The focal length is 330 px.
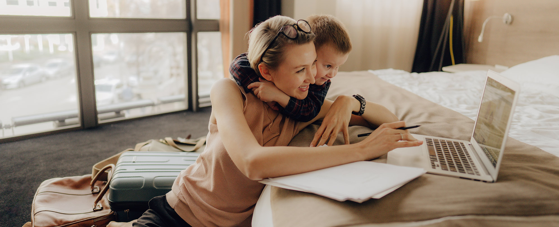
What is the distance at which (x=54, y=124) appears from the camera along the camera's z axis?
270cm

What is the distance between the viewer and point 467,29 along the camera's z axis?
3.55 m

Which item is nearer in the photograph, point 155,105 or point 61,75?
point 61,75

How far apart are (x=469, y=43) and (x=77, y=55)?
3736mm

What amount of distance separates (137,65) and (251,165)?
274 cm

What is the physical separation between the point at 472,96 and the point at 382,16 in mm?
2051

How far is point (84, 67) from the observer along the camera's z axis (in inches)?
104

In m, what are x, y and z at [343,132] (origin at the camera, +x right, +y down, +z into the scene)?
(0.20, 0.06, 1.02)

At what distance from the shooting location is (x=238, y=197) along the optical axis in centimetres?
91

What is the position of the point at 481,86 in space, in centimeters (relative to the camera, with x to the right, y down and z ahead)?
(124, -17, 205)

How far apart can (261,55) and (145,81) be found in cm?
261

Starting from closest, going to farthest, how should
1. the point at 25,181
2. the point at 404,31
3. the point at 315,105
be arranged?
1. the point at 315,105
2. the point at 25,181
3. the point at 404,31

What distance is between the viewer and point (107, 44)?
2844 mm

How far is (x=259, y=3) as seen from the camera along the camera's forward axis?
3.25 meters

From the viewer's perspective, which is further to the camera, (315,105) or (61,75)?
(61,75)

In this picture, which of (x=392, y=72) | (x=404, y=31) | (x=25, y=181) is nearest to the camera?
(x=25, y=181)

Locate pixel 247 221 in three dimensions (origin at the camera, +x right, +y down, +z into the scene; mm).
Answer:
(-88, 301, 926)

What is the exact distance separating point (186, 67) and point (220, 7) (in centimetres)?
69

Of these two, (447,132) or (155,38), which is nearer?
(447,132)

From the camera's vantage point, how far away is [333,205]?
65 centimetres

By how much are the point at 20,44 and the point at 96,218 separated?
77.3 inches

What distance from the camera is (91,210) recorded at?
4.09 feet

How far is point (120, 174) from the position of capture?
1224mm
